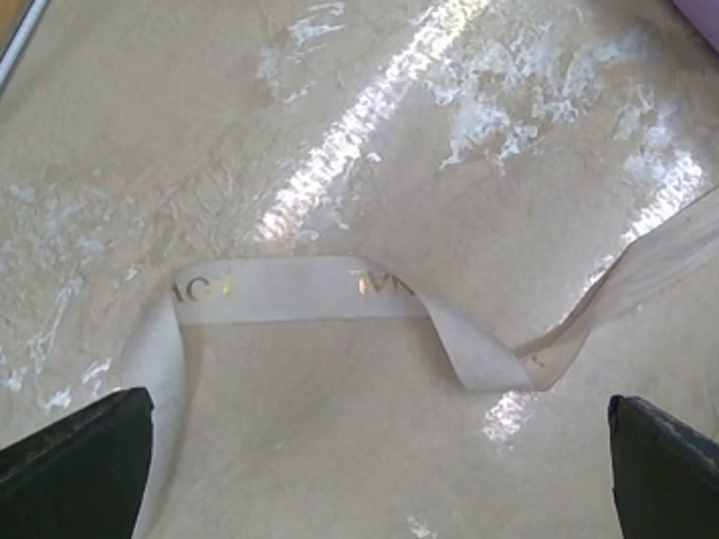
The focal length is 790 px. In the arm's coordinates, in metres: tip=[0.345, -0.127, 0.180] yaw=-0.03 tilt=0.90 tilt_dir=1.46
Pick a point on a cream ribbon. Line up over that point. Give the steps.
Cream ribbon: at (330, 287)
Going straight down, the gripper lands at: (351, 362)
Gap right in the picture ≈ -0.009 m
Gap up in the picture ≈ 0.030 m
Picture right, in the arm's axes = (cos(yaw), sin(yaw)) = (cos(-0.03), sin(-0.03)) = (1.000, -0.030)
Picture up, in the arm's axes = (-sin(yaw), cos(yaw)) = (0.030, 1.000)
Move = gap right · picture right + gap up · picture up = -0.009 · (1.000, -0.030) + 0.030 · (0.030, 1.000) = (-0.008, 0.030) m
Target = tip + move = (0.345, -0.127) + (-0.008, 0.030) = (0.337, -0.097) m
Distance to move = √((-0.008)² + 0.030²) = 0.031 m
Lined up to begin with (within 0.02 m)? 0.031 ≥ 0.02, so no
